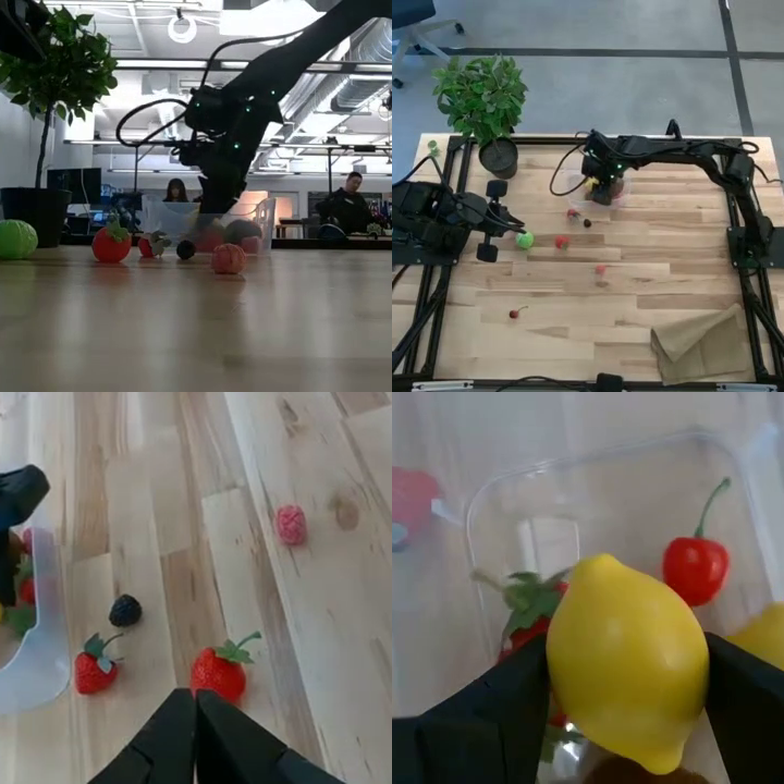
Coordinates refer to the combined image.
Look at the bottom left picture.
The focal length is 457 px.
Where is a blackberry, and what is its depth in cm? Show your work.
Position in the image: (125, 610)
Edges: (118, 627), (134, 597)
Span in pixels = √((134 - 118)² + (627 - 597)²) = 34 px
Real span ≈ 2.6 cm
Depth = focal length · real span / span in pixels = 457 · 2.6 / 34 = 34.9 cm
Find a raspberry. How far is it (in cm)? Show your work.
Position in the image: (293, 522)
Edges: (287, 504), (293, 545)
Span in pixels = √((293 - 287)² + (545 - 504)²) = 41 px
Real span ≈ 3.1 cm
Depth = focal length · real span / span in pixels = 457 · 3.1 / 41 = 34.6 cm
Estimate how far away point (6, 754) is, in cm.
35.0
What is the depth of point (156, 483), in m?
0.426
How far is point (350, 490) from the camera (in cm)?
36.2
